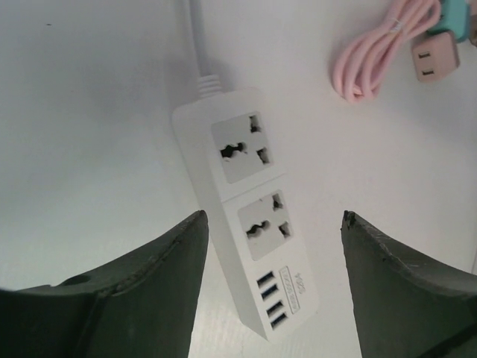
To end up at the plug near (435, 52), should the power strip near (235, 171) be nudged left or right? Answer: right
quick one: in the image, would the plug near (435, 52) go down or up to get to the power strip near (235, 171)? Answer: down
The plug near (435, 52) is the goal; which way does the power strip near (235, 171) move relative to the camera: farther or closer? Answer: farther
